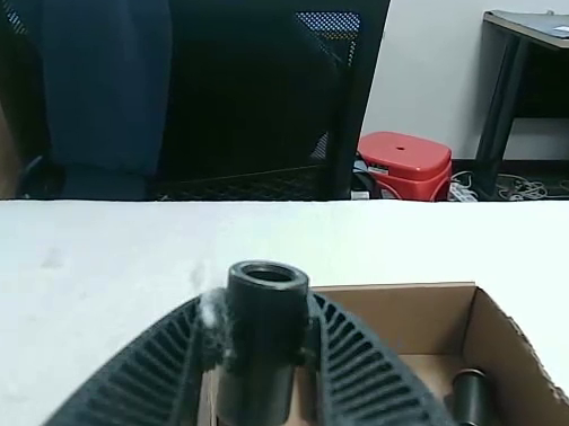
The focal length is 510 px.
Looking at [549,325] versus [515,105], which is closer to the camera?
[549,325]

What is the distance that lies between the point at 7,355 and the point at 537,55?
3051 mm

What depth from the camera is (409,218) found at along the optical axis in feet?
1.652

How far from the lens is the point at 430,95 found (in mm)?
2922

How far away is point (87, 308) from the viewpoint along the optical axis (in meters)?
0.349

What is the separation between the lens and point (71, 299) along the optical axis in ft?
1.173

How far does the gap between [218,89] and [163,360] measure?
22.64 inches

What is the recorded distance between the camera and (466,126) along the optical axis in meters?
3.068

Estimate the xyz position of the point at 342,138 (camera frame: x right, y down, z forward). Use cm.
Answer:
(9.1, -11.7, 79.7)

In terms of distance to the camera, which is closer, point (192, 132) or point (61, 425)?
point (61, 425)

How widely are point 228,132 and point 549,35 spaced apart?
2.048 metres

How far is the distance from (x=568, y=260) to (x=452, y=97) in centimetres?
268.5

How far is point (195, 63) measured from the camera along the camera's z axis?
0.602 metres

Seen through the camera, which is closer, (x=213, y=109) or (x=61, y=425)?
(x=61, y=425)

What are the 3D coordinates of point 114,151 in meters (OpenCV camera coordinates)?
(-0.186, -0.067, 0.557)

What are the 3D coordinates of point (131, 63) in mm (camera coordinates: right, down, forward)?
(-157, -153, 524)

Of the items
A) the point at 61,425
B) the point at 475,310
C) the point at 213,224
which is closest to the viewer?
the point at 61,425

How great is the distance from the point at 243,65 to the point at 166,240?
0.943ft

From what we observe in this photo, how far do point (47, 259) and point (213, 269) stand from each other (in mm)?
129

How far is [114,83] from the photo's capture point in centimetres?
52.9

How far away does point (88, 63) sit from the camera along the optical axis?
52.1 cm

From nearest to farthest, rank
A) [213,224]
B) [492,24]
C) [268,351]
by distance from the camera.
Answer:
[268,351] → [213,224] → [492,24]

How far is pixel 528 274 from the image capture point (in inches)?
17.03
